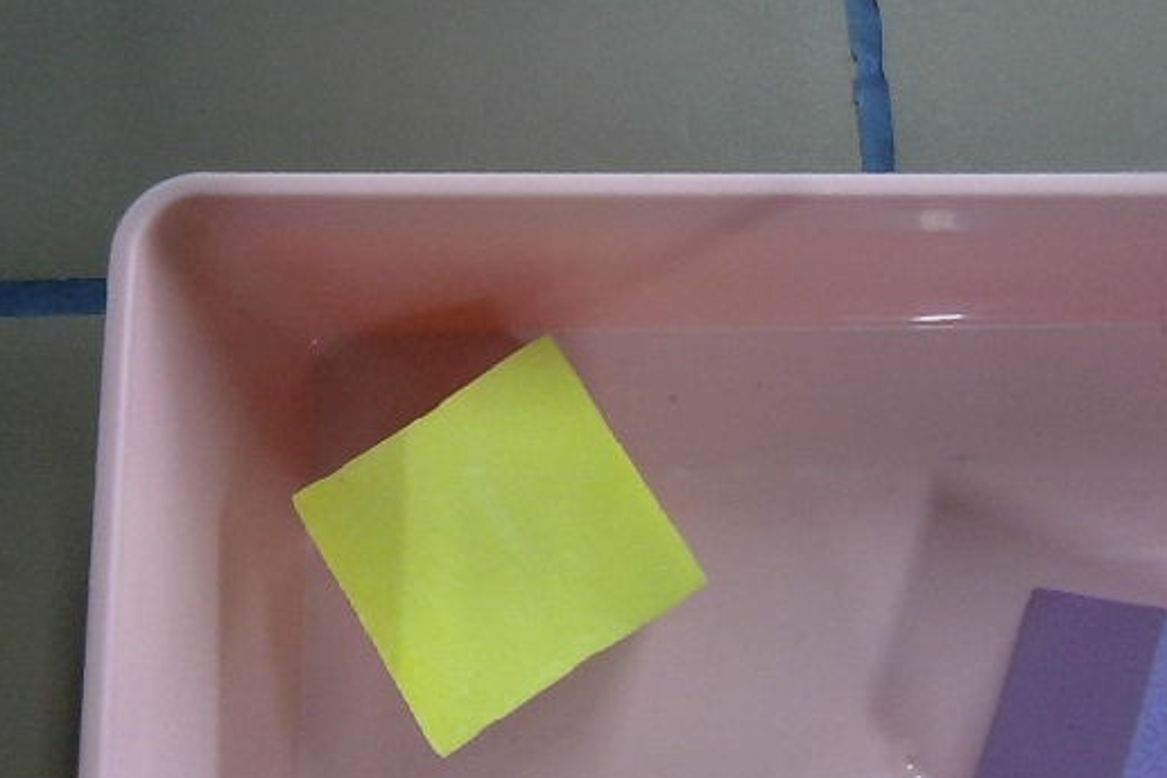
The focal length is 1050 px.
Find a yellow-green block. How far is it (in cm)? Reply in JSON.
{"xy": [496, 543], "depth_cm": 21.5}
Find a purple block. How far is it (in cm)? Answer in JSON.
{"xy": [1154, 738], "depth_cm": 21.0}
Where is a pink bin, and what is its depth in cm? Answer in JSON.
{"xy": [908, 399], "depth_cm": 28.2}
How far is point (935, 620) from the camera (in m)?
0.27
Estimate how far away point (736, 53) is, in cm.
30.0
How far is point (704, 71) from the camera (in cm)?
29.9
